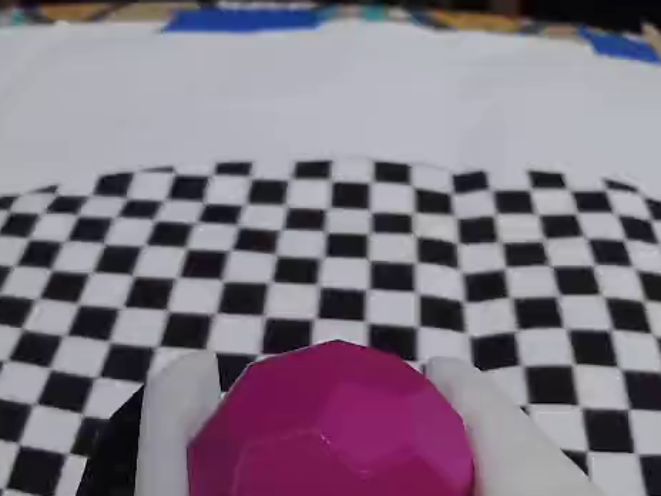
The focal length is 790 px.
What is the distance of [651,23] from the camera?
0.626 metres

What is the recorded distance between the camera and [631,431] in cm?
26.3

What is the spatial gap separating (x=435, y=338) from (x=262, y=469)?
0.749 feet

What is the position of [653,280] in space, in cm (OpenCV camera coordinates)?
(14.7, 1.5, 33.2)

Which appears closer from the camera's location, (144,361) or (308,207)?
(144,361)

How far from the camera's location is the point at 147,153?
16.43 inches

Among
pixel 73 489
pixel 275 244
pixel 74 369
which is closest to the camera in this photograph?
pixel 73 489

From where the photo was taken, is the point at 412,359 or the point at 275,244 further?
the point at 275,244

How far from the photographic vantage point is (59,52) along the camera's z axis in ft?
1.764

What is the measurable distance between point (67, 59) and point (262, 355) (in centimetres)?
33.5

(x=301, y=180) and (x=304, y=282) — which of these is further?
(x=301, y=180)

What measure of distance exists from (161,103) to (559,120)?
24.2cm

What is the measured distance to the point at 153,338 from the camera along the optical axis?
303 mm

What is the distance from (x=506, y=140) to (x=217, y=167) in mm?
161

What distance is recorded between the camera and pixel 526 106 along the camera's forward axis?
1.530ft

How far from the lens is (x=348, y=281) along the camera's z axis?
332 mm

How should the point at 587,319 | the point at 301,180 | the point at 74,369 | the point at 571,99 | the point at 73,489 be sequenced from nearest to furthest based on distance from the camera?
1. the point at 73,489
2. the point at 74,369
3. the point at 587,319
4. the point at 301,180
5. the point at 571,99

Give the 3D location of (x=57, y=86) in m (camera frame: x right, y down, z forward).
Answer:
(-0.185, -0.109, 0.490)

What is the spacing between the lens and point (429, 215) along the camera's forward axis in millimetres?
372

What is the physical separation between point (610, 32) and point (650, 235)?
0.291 meters

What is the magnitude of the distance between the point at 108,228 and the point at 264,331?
4.15 inches

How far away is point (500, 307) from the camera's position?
0.320 m

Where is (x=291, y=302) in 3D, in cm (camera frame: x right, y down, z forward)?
(-1.6, 2.2, 32.1)
